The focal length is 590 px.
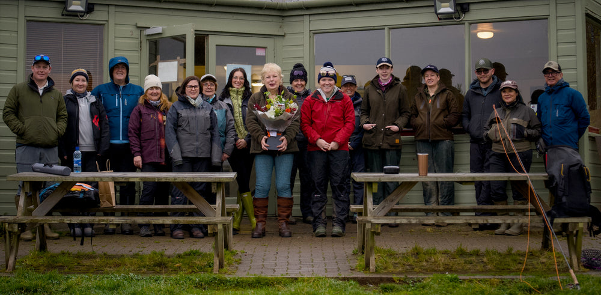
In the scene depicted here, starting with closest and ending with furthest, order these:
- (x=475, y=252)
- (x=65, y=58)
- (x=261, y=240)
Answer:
(x=475, y=252), (x=261, y=240), (x=65, y=58)

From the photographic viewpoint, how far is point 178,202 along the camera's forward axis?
7078mm

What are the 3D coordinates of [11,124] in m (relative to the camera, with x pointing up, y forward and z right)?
(0.26, 6.79, -3.33)

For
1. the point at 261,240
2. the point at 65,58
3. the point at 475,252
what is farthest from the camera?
the point at 65,58

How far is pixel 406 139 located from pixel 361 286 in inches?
162

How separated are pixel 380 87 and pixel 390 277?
375 cm

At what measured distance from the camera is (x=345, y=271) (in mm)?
5133

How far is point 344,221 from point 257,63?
3.14 metres

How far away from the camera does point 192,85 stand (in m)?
7.07

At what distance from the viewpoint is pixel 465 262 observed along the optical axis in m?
5.41

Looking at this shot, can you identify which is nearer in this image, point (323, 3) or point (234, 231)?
point (234, 231)

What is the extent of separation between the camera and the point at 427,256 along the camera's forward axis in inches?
217

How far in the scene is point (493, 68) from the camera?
789 centimetres

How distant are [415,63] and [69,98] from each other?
4.81 metres

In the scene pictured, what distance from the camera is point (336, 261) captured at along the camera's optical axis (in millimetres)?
5594

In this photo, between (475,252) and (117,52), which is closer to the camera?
(475,252)

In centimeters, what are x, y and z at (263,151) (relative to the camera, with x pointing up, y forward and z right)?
(-4, 692, -43)

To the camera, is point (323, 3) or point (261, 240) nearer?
point (261, 240)

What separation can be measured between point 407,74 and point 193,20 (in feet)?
10.9

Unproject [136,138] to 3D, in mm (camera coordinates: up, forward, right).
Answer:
(110, 7203, -2003)

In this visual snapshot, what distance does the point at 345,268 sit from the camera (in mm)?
5238

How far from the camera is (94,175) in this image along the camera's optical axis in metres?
5.18

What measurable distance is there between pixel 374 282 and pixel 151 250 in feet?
8.23
